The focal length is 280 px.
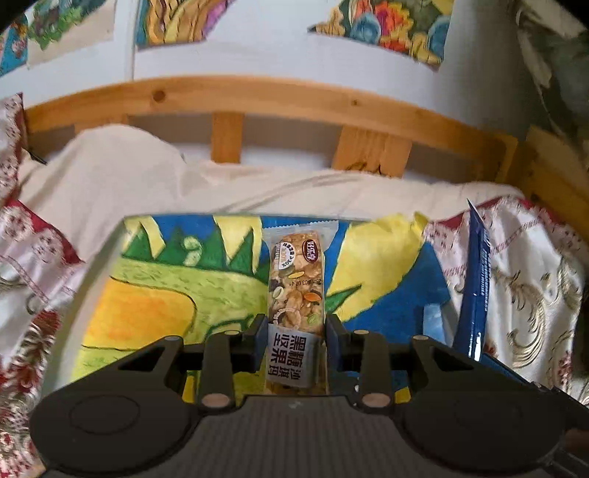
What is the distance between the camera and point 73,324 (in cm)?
18.9

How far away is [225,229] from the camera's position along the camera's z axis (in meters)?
0.298

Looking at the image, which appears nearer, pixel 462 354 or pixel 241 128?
pixel 462 354

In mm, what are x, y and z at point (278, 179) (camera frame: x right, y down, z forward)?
(-25, -102, 358)

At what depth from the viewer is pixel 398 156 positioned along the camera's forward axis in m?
0.393

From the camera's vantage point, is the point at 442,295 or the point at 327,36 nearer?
the point at 442,295

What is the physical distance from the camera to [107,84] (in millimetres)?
327

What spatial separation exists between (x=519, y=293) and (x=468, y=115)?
14.31 inches

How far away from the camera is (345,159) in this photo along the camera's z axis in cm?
39.7

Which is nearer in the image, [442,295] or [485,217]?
[442,295]

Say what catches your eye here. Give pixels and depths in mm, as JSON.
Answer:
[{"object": "wooden bed rail", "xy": [258, 99], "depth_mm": 333}, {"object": "nut brittle snack bar", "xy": [296, 283], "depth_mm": 156}, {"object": "cream sheet", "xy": [129, 177], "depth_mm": 304}, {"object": "colourful painted board", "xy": [147, 294], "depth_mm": 248}]

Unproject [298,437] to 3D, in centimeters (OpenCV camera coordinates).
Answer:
(0.0, 3.8, 4.8)

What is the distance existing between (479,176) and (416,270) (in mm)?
310

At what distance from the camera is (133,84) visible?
29.5cm

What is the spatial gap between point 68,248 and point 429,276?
426 mm

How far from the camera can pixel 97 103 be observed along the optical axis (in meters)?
0.298

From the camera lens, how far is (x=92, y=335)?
0.668 ft

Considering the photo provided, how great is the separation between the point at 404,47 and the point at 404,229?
0.326m
